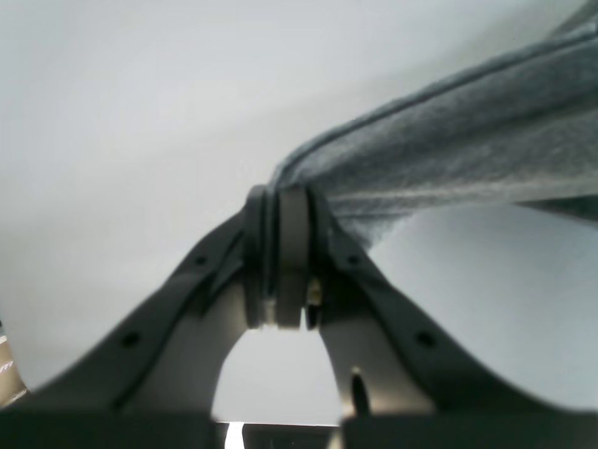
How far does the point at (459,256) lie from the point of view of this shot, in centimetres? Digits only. 18.4
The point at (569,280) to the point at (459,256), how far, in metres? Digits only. 0.051
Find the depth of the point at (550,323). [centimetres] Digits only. 17.9
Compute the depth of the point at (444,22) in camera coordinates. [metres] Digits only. 0.166
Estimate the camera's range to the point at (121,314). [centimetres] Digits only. 24.2
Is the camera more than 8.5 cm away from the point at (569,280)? Yes
